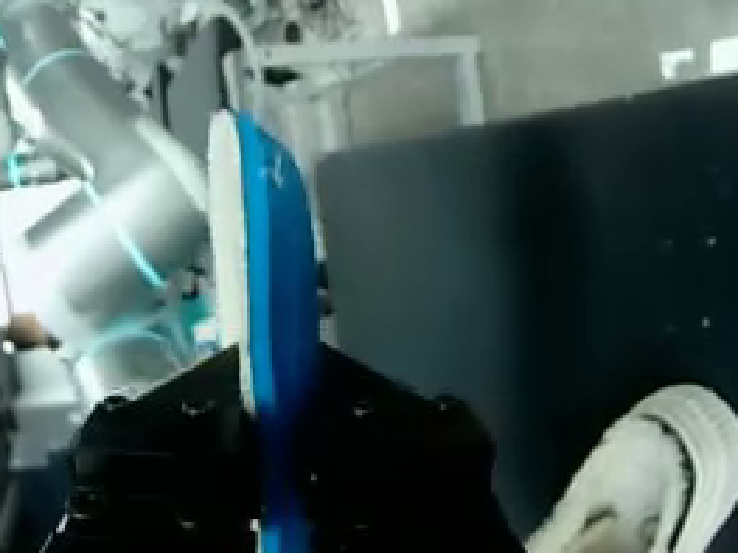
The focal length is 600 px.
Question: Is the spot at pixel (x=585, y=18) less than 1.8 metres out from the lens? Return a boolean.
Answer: true

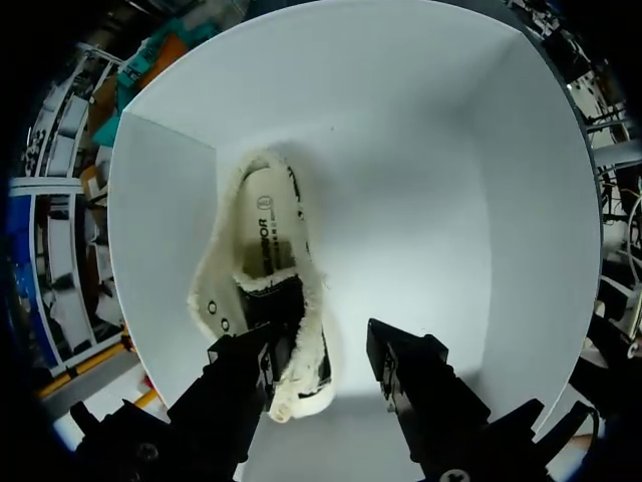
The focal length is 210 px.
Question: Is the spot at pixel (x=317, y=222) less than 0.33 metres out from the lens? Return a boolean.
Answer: true

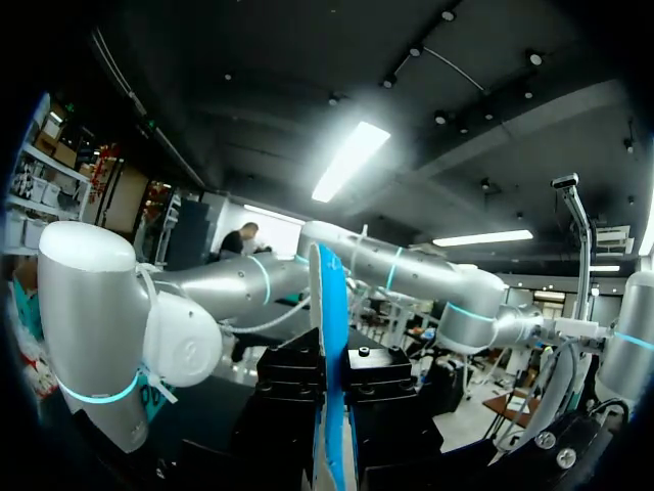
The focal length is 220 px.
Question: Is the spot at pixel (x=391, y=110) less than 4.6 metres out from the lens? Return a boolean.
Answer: true

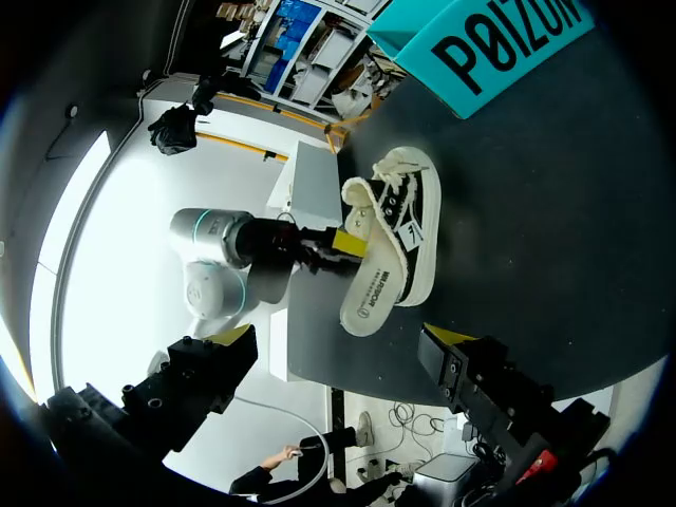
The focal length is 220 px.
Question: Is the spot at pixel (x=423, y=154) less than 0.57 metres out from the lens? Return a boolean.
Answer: true

